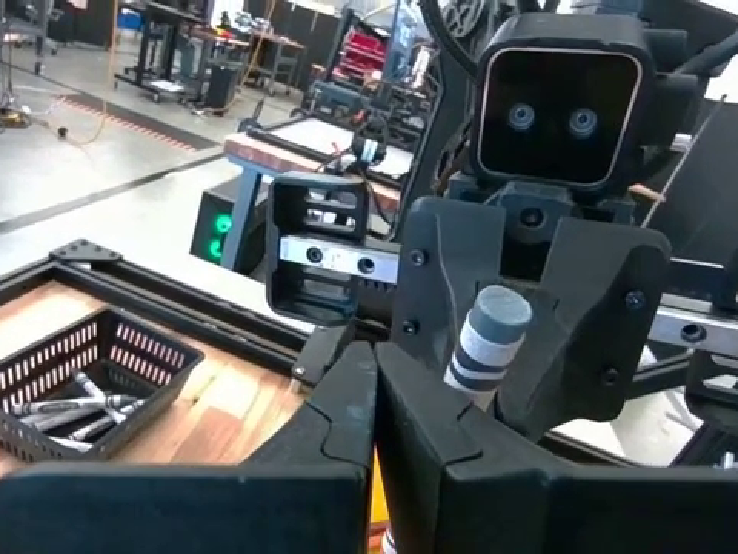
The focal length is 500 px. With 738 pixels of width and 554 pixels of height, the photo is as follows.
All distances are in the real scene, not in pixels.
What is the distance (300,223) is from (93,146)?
418.1 centimetres

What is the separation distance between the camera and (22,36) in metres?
4.883

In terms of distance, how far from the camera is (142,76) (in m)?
5.264

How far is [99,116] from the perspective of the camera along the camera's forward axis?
439.5 centimetres

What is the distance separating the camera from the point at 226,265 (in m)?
1.709

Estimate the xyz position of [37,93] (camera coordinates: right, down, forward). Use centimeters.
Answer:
(-302.5, -168.0, 430.7)

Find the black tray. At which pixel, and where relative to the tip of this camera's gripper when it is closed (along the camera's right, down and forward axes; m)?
(140, 351), offset (-0.220, 0.051, 0.348)

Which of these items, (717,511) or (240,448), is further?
(240,448)

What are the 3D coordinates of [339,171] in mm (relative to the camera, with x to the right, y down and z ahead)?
(-92, -314, 1485)

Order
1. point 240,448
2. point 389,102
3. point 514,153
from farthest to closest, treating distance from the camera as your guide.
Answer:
point 389,102 → point 240,448 → point 514,153

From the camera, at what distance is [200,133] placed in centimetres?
481.3

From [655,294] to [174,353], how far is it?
15.95 inches

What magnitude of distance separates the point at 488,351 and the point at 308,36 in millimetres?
5609

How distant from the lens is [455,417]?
0.070 metres

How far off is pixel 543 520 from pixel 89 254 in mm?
657

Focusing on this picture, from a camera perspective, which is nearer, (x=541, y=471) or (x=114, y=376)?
(x=541, y=471)

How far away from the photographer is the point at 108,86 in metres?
5.094

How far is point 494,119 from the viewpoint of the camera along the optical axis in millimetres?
167
